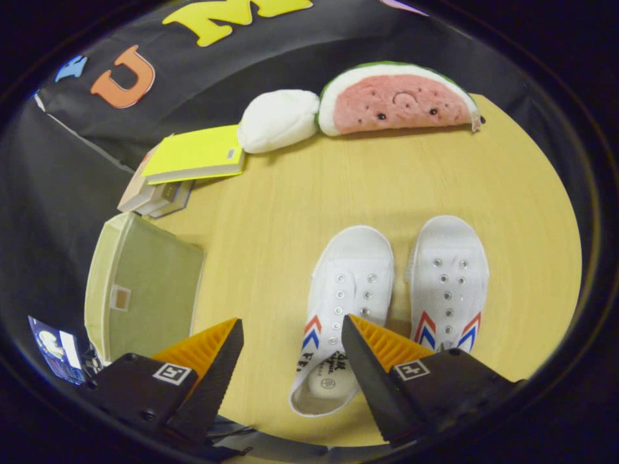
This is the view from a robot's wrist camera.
Q1. How far away from the viewer does the watermelon plush at (398, 99) sit? In meters, please.
A1. 0.226 m

Q2. How far away from the viewer does the wooden table at (273, 213) sit? In meters, please.
A2. 0.335 m

Q3. How far away from the viewer does the white plush at (278, 120) sit? In meters, please.
A3. 0.307 m

Q4. How far away from the viewer does the point at (407, 363) sit? In meters, please.
A4. 0.066 m

Q5. How far away from the viewer does the point at (174, 290) sit? In meters, please.
A5. 0.277 m

Q6. How far away from the viewer does the closed storage box at (147, 290) sit? In meters, please.
A6. 0.229 m

